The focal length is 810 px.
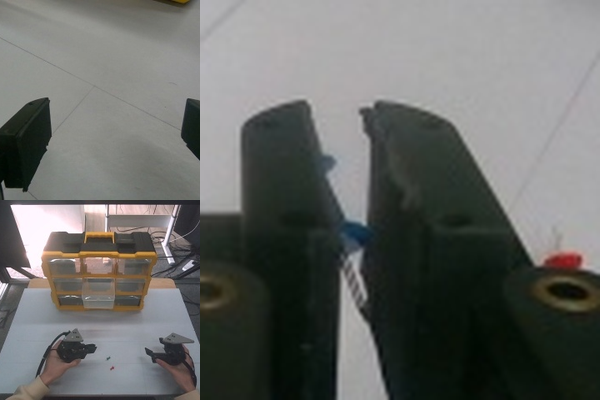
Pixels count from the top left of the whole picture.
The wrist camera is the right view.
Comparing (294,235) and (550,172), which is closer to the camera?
(294,235)

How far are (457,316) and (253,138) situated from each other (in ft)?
0.120

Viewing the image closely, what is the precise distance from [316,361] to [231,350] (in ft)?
0.070

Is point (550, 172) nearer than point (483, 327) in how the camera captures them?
No

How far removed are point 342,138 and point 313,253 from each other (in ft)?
0.407

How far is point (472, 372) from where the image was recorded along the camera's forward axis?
3.51 inches

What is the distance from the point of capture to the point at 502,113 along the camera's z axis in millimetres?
230

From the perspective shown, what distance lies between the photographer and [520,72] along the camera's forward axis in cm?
24.2

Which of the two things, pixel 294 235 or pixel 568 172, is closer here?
pixel 294 235

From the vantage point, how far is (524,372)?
0.244ft

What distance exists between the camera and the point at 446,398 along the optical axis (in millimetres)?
92

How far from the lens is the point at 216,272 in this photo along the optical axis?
0.081 meters

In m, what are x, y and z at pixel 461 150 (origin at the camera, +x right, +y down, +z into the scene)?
(0.007, -0.006, 0.105)

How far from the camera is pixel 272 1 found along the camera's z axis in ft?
0.746

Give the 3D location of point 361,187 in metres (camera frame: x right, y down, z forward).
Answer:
(-0.010, -0.003, 0.201)

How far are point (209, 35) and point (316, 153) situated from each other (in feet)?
0.407

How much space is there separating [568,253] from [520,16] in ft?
0.276

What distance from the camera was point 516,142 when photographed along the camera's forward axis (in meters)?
0.226

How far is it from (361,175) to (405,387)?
115mm

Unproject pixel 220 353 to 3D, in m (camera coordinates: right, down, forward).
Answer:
(-0.016, 0.014, 0.069)

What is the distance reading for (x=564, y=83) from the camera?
24.5cm
